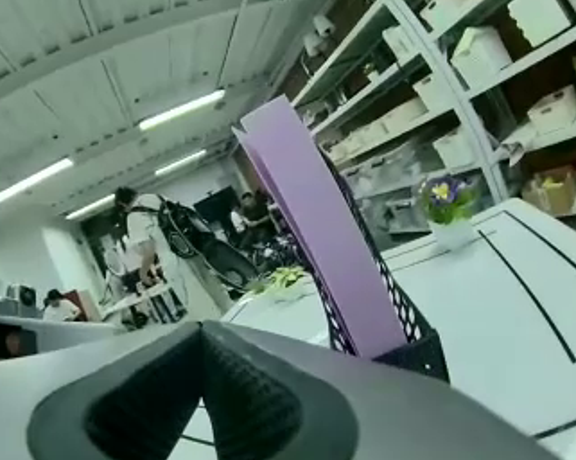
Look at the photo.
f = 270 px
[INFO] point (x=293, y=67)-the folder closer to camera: The folder.
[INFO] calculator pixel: No calculator in this image.
